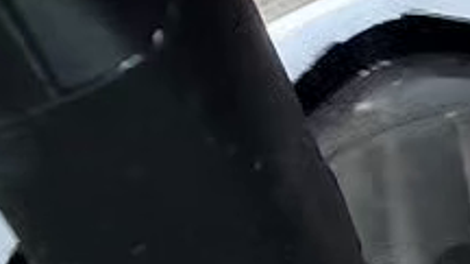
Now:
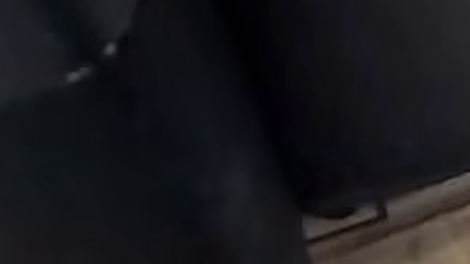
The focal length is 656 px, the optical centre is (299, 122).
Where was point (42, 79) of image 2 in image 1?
on the gripper
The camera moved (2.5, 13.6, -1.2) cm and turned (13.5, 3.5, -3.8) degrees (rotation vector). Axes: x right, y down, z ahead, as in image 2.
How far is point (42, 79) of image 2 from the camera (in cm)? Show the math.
In image 1: it moves with the camera, so can't triangulate
Depth ≈ 6.0 cm
